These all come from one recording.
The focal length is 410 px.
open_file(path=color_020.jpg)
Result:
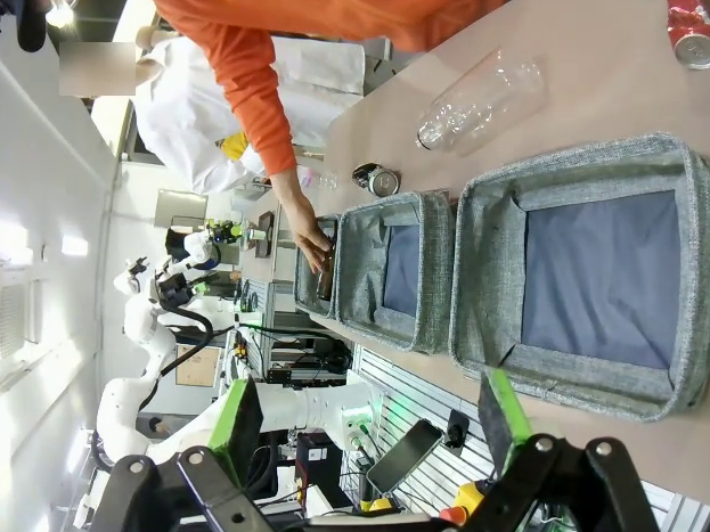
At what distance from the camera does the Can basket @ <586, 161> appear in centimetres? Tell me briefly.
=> I'd say 32.0 cm.
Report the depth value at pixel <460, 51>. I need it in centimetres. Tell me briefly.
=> 62.7 cm or so.
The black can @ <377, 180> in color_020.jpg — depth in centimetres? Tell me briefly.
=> The depth is 78.0 cm.
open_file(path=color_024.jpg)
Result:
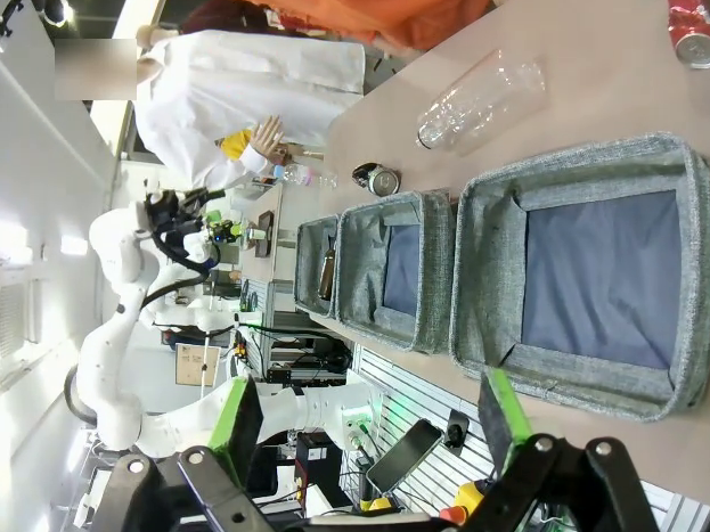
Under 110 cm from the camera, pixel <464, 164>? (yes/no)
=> Yes.
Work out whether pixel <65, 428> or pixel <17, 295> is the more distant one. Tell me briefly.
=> Pixel <65, 428> is further away.
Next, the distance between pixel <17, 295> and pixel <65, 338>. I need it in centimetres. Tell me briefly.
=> About 133.0 cm.
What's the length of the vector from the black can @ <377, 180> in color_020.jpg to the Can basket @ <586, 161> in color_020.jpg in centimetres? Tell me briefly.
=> roughly 49.3 cm
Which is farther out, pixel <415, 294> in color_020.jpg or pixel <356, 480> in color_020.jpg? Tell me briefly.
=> Pixel <356, 480> in color_020.jpg, it's more distant.
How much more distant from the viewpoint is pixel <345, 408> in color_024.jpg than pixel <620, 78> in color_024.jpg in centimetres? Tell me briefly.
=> My estimate is 69.3 cm.
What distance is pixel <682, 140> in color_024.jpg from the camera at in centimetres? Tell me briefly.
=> It's roughly 22.9 cm from the lens.
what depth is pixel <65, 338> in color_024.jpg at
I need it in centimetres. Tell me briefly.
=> About 344.2 cm.
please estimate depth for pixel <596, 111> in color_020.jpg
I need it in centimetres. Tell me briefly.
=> It's about 38.2 cm away.
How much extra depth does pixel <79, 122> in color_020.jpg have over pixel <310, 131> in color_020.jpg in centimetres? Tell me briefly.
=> Estimated 203.2 cm.
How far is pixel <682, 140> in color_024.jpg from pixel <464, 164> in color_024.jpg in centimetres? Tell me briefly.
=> Approximately 38.9 cm.
